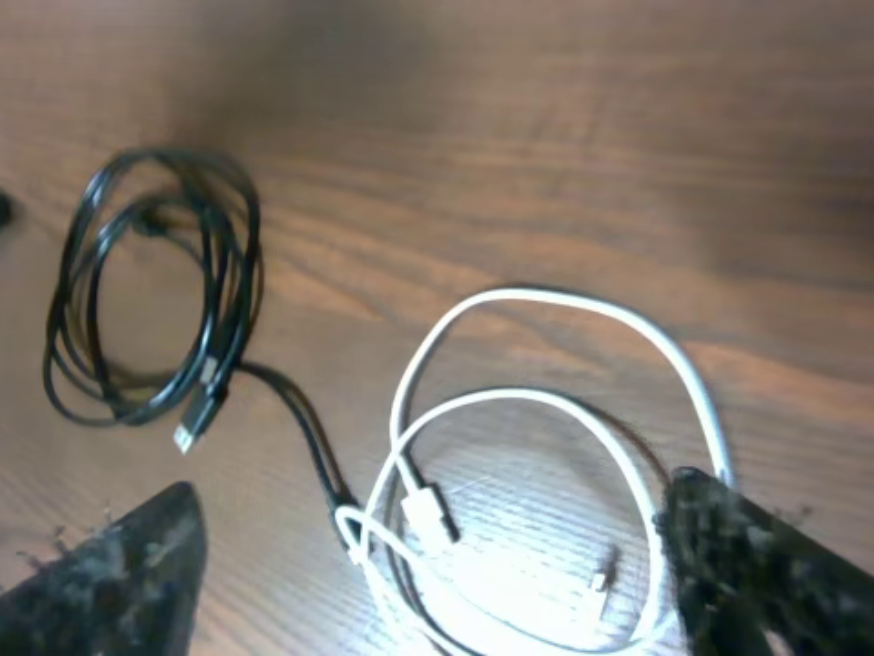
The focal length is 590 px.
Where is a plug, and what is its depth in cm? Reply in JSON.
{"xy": [426, 511], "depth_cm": 25.4}
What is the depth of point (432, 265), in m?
0.265
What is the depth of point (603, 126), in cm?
23.5
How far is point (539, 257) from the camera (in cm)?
24.2
